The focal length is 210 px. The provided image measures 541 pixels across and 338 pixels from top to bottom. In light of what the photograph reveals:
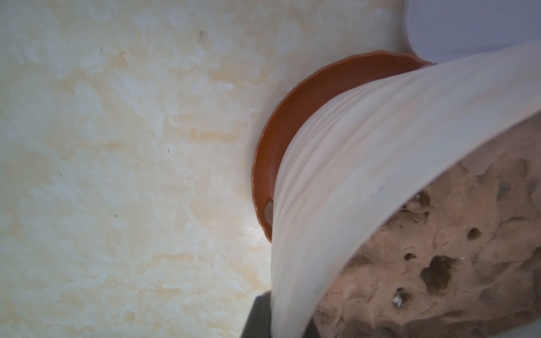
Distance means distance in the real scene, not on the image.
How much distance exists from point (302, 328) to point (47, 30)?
0.27m

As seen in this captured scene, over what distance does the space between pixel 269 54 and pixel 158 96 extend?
0.10 m

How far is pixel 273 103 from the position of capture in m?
0.20

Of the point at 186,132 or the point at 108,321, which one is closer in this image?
the point at 186,132

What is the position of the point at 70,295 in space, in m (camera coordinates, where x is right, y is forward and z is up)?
(-0.254, 0.262, -0.151)

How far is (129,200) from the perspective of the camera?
8.74 inches

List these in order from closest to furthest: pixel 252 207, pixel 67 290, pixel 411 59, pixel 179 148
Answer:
pixel 411 59 → pixel 179 148 → pixel 252 207 → pixel 67 290

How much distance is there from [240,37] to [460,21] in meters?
0.18

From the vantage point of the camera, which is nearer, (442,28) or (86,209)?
(442,28)

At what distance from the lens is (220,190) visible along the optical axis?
221 mm

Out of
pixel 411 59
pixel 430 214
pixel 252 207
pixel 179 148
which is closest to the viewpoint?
pixel 430 214

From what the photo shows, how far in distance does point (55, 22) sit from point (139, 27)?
0.07 meters

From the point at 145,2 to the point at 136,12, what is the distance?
0.01m

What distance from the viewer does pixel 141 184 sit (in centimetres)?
21.7

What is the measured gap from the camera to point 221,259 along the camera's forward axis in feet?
0.82

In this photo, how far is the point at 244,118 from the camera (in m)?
0.20

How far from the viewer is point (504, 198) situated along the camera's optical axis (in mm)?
99

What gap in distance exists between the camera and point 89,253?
0.796 ft

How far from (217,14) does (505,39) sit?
24.3 cm

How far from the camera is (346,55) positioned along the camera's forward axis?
186 millimetres

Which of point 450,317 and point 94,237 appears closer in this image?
point 450,317

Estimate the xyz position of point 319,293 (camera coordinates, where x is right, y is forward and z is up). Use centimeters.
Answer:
(1.5, 6.1, -3.4)

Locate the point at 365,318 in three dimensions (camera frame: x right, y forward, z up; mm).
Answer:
(57, 123, -84)
